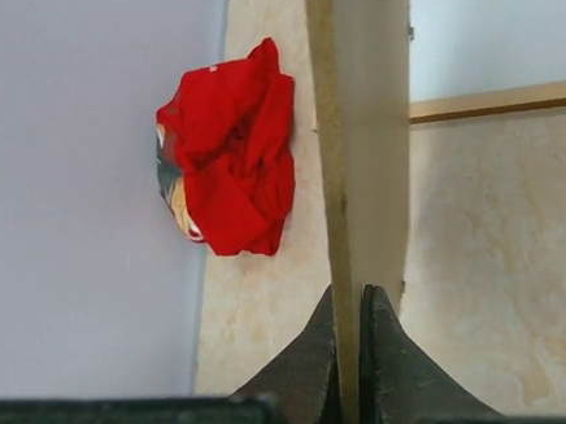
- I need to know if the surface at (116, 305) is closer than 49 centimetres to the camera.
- nope
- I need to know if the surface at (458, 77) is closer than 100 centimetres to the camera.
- yep
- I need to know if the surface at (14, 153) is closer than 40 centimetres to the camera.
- nope
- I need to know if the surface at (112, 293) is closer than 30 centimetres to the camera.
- nope
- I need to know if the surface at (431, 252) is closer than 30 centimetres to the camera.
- nope
